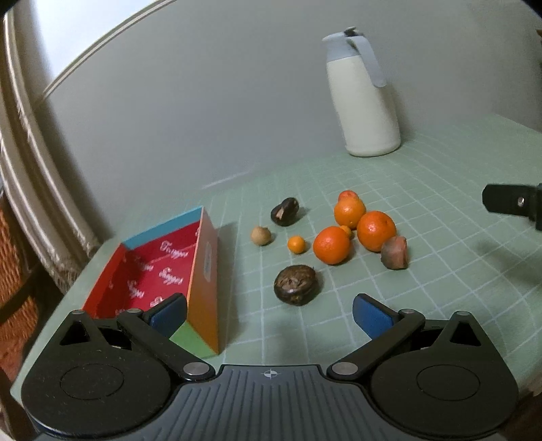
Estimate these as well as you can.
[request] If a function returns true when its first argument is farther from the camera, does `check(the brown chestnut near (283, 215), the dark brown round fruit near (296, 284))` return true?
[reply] yes
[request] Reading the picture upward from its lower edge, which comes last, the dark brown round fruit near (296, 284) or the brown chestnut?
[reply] the brown chestnut
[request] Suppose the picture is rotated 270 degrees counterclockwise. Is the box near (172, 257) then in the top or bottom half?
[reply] top
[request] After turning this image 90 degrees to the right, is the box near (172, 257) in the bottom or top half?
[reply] top
